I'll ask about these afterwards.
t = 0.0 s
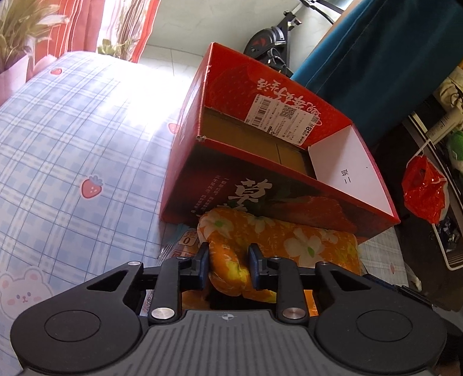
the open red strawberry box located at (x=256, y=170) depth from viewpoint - 16.6cm
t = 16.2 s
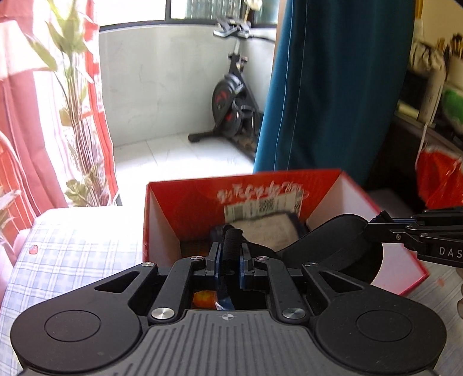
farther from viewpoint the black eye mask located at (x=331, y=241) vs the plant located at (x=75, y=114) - the plant
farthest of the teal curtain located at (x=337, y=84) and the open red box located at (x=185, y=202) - the teal curtain
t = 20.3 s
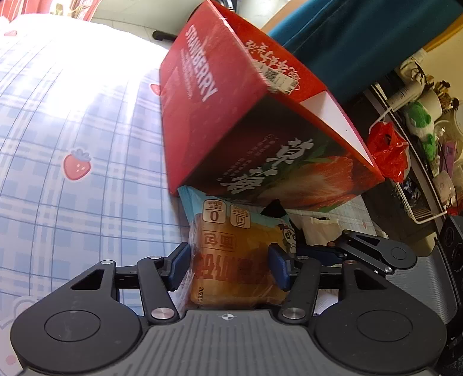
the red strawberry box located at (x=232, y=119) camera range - 13.4cm
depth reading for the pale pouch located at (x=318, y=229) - 26.8cm
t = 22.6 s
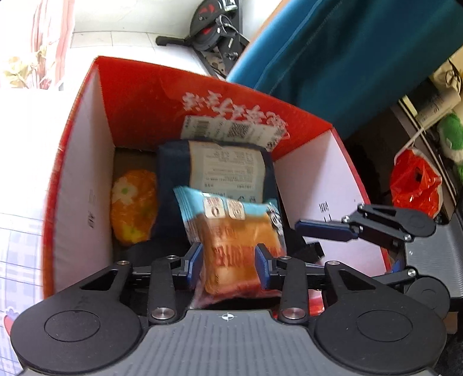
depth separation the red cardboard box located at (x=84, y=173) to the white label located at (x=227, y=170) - 10.2cm
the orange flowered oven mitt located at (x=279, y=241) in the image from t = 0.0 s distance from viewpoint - 18.8cm
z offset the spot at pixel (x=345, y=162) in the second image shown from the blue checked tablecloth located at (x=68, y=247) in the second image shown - 15.8cm
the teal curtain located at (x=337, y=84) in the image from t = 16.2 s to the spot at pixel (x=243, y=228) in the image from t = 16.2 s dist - 32.0cm
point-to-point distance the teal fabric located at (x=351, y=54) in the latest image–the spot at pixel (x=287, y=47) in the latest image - 11.8cm
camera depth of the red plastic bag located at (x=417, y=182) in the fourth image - 32.2cm
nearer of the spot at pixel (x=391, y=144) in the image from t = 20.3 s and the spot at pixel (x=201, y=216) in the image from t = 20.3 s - the spot at pixel (x=201, y=216) in the image from t = 20.3 s
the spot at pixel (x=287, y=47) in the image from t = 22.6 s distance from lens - 28.5cm
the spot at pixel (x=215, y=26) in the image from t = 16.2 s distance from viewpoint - 155.0cm
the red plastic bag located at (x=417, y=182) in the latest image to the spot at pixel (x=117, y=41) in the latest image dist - 178.4cm
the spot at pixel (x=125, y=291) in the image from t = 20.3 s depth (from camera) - 12.9cm
